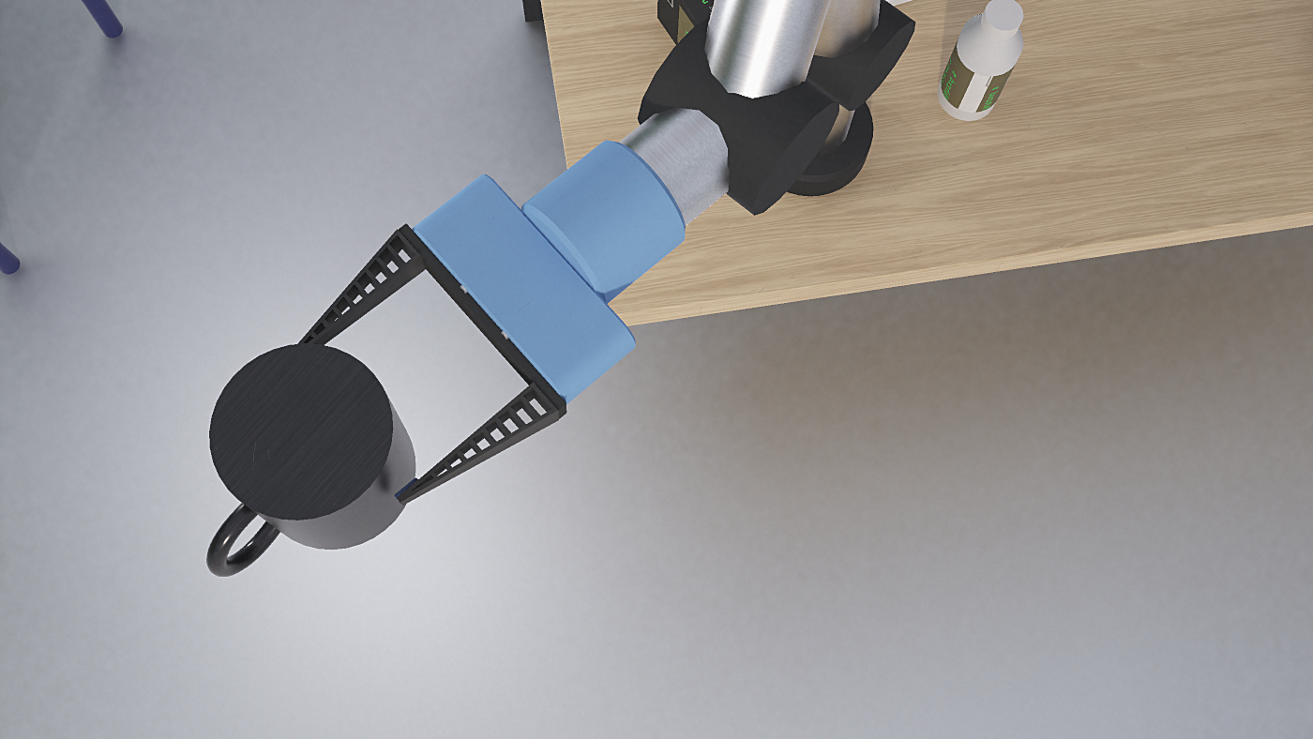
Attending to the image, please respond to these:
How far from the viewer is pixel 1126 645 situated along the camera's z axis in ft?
5.755

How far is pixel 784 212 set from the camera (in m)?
1.157

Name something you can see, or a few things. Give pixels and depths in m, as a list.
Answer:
- bottle (982, 61): 1.100 m

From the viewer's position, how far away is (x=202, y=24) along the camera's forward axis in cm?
200.5

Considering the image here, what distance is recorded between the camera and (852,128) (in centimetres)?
114.3

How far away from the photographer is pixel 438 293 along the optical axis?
1.885 meters

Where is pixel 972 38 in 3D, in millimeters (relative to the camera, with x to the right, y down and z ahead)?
(251, -263, 1098)

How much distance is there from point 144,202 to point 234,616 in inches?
23.57

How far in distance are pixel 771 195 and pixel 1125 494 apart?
1.195m

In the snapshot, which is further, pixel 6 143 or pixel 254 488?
pixel 6 143

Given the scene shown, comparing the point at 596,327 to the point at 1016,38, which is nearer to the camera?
the point at 596,327

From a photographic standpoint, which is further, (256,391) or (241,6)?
(241,6)

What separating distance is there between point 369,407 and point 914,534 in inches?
48.29

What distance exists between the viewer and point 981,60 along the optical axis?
110.0cm

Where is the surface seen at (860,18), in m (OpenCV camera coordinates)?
(0.136, -0.234, 0.920)

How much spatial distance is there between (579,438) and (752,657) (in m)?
0.362

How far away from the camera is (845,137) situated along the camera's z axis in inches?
44.68

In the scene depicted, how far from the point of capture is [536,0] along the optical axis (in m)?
1.967
